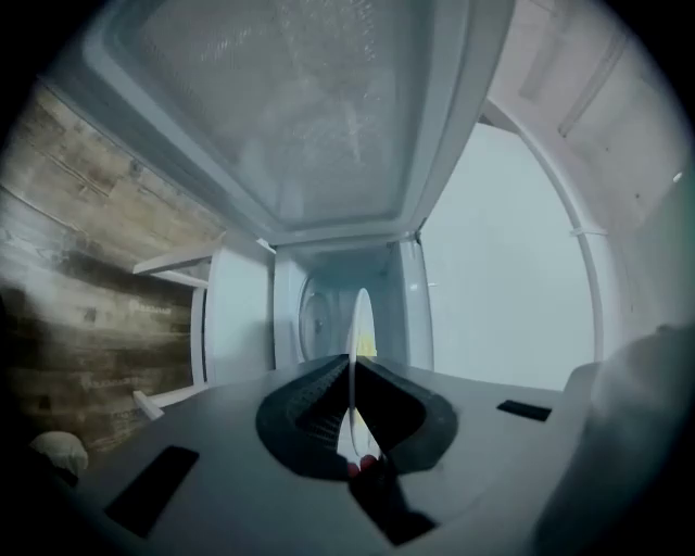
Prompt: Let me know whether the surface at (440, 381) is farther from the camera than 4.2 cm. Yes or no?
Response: yes

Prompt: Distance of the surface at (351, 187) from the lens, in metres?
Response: That's 0.149 m.

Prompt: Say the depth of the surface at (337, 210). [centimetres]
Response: Looks like 18.4 cm.

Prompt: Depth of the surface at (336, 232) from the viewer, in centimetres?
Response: That's 23.1 cm.

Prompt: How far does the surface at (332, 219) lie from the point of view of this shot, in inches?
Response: 7.9 in or so.

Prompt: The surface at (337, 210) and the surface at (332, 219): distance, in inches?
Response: Close to 0.8 in.

